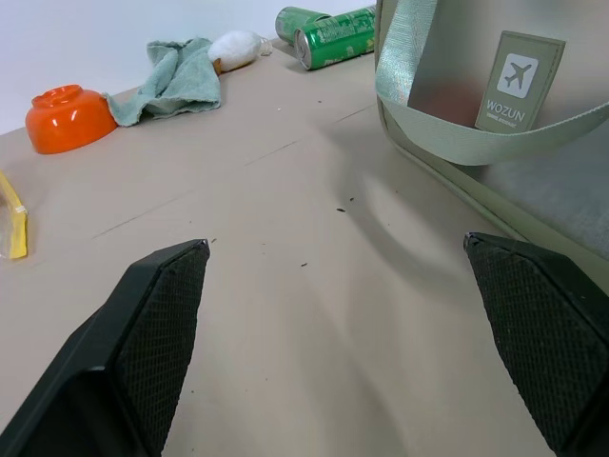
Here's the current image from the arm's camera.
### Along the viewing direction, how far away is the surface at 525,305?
around 7.5 cm

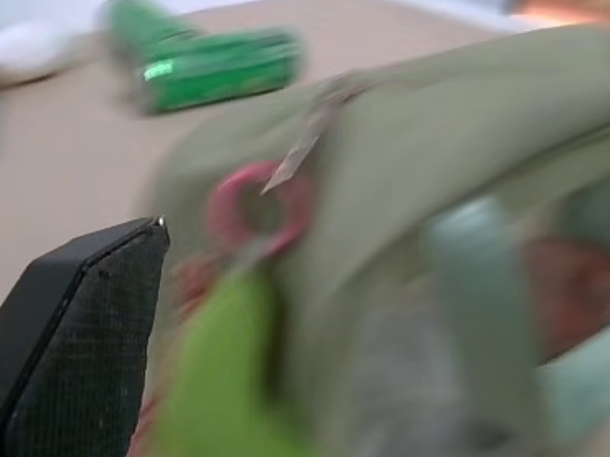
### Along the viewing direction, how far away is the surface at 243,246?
around 15.5 cm

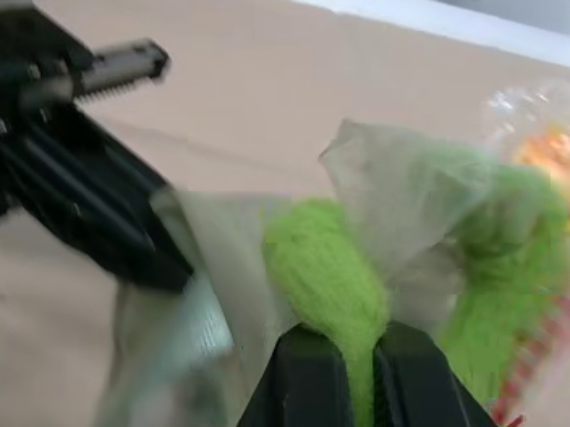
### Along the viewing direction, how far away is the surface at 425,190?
around 10.4 cm

